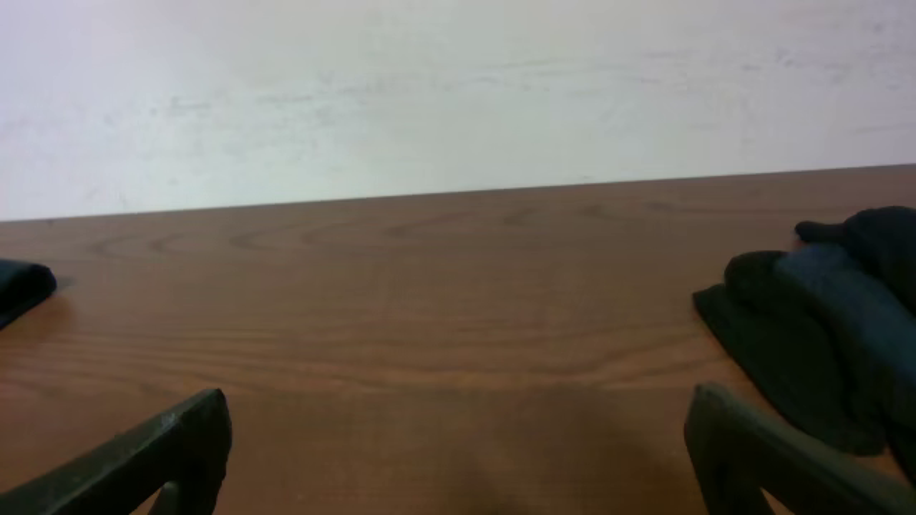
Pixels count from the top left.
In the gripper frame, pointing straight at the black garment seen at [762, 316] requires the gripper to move down.
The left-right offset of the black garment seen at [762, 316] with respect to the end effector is 22 centimeters to the right.
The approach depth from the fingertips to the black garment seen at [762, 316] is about 22 centimeters.
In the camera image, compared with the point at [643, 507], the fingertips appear higher.
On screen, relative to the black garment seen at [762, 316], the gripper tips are lower.
